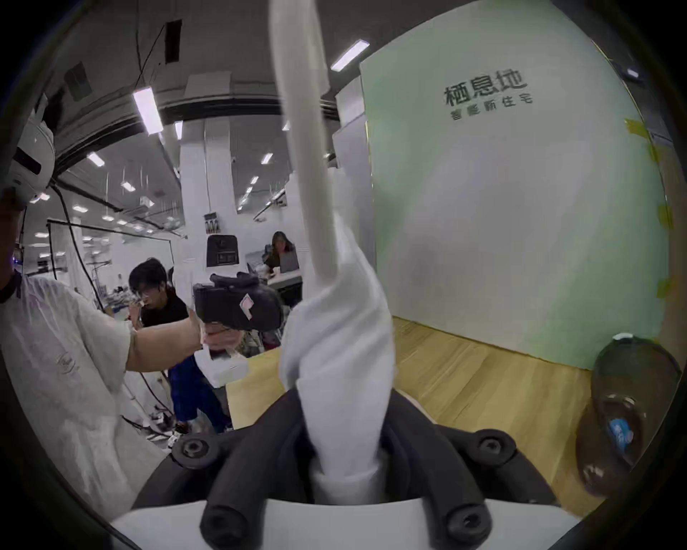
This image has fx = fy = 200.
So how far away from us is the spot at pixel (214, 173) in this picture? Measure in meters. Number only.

2.941

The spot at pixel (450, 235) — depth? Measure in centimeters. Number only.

60.7

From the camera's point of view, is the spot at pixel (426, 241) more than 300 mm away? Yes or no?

Yes.

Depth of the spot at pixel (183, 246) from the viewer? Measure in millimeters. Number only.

2919

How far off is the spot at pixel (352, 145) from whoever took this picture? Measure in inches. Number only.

41.9

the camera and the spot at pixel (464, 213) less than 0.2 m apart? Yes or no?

No.

